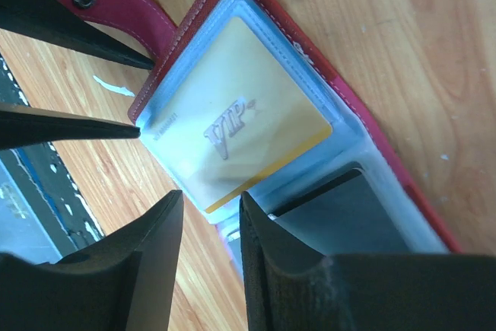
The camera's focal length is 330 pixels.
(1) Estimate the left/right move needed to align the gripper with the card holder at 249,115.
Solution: 1.7 cm to the right
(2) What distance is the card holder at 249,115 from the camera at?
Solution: roughly 12.9 cm
